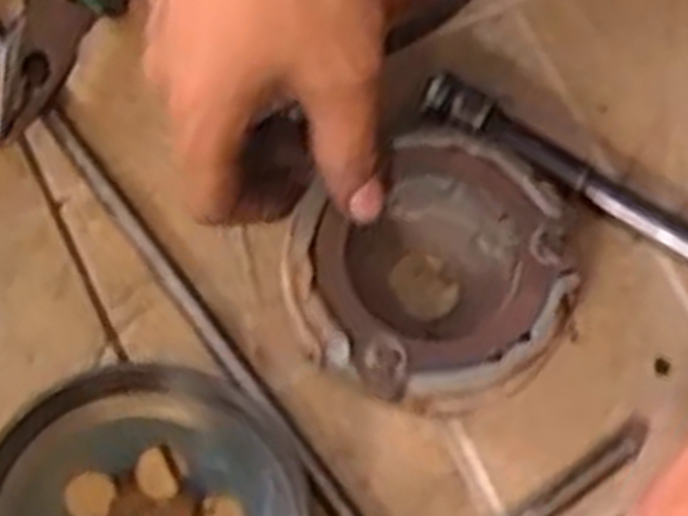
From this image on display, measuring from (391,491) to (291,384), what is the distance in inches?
2.12

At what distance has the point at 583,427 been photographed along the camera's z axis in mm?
492

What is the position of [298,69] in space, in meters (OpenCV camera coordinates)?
(-0.015, -0.061, 0.429)

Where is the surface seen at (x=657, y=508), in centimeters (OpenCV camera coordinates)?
(8.7, 7.0, 36.9)

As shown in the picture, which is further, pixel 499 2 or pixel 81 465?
pixel 499 2

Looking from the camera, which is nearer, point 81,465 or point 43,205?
point 81,465

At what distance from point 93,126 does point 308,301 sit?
0.124m

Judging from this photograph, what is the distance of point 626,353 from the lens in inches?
19.73

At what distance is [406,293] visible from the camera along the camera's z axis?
0.503m

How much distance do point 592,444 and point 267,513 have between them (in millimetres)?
124

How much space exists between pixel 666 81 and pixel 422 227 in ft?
0.383

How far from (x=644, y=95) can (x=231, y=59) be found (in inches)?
7.39

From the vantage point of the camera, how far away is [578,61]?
540 mm

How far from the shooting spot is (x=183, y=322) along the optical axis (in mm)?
497

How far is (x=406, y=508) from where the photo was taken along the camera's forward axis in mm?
475

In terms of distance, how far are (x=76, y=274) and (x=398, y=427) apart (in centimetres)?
13.6

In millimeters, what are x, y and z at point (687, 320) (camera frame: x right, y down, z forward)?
(128, 24, 503)

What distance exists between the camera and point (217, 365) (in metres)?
0.486

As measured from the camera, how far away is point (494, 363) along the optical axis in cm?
46.2

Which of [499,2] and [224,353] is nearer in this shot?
[224,353]

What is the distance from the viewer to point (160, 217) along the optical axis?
1.652 ft
